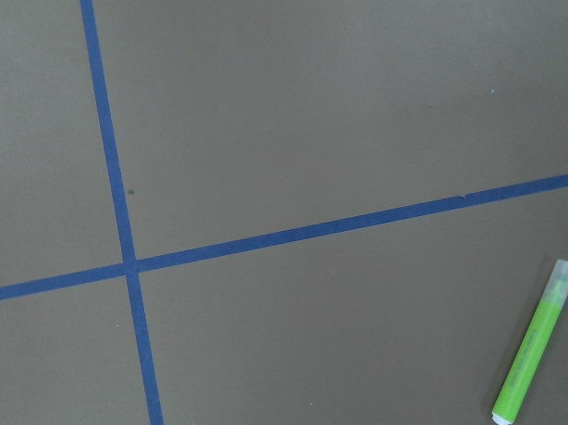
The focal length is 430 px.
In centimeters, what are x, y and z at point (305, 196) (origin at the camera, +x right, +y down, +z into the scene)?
(1.7, -1.3, 34.6)

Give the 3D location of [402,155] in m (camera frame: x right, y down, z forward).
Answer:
(0.096, -0.046, 0.348)

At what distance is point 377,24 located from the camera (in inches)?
14.00

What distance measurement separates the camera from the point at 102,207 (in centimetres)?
34.5

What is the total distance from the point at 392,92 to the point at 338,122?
0.167ft

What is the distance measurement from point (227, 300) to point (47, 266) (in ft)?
0.481

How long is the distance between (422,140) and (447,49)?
0.261 ft

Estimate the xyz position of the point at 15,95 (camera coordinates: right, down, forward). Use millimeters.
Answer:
(-222, -97, 351)

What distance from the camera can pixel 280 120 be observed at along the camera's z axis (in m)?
0.350

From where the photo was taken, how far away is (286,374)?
336 millimetres

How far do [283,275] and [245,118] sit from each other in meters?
0.131

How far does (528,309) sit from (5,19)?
0.489m

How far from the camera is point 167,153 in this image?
0.348 m

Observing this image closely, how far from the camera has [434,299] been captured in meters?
0.340

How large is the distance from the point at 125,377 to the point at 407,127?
0.986 feet

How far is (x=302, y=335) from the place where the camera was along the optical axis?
338mm

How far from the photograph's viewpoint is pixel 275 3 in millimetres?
357

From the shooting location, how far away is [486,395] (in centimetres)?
33.5
